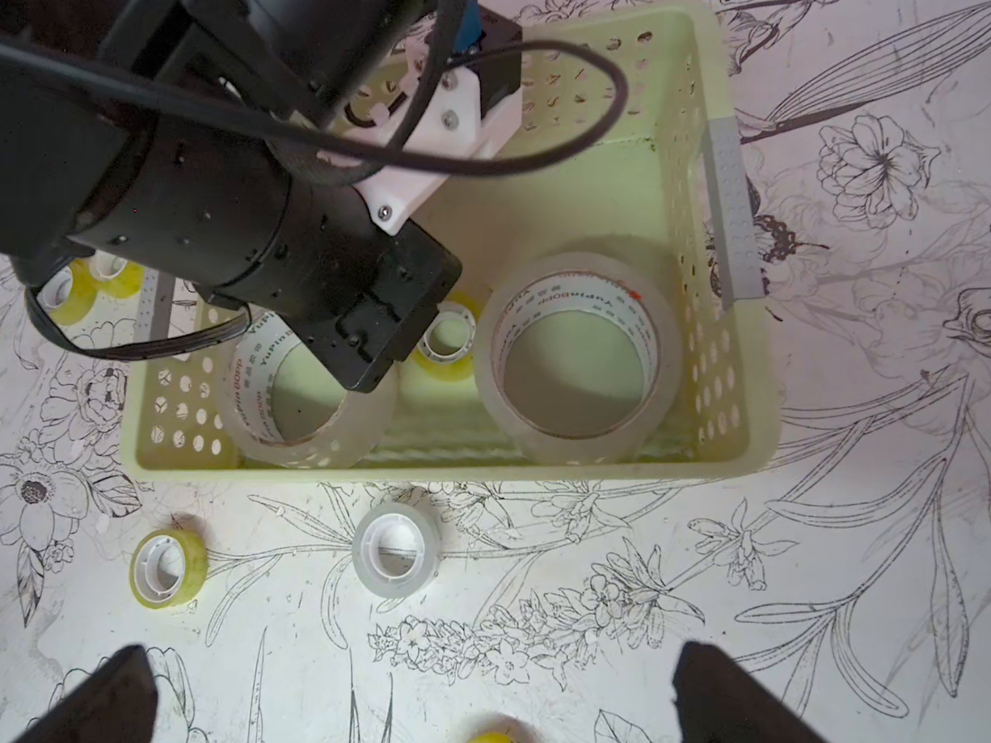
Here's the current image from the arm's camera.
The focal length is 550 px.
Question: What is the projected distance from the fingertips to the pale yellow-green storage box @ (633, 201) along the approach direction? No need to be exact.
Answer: 0.27 m

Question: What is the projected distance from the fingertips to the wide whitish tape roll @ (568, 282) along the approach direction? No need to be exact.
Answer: 0.21 m

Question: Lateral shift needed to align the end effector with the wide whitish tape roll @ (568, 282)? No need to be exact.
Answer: right: 0.08 m

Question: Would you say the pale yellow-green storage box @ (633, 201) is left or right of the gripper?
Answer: right

